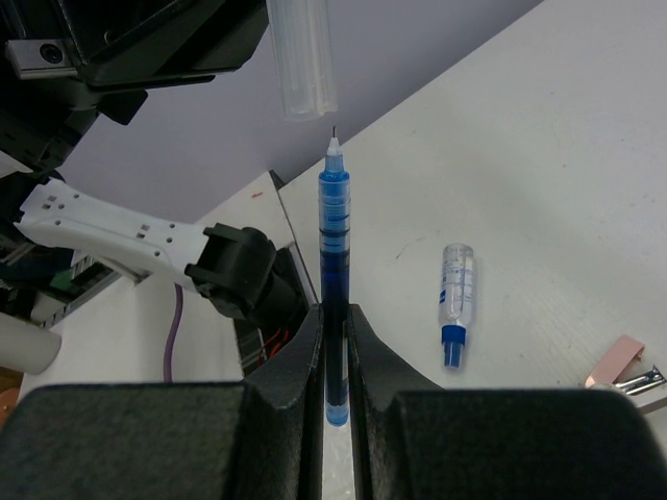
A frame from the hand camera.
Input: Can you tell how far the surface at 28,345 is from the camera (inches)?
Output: 28.2
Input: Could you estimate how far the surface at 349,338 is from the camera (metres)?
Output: 0.121
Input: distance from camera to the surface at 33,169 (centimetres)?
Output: 26.2
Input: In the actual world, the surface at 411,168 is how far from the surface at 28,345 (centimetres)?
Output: 72.4
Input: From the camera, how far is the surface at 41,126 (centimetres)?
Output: 23.4
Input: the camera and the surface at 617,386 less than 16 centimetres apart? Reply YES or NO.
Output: NO.
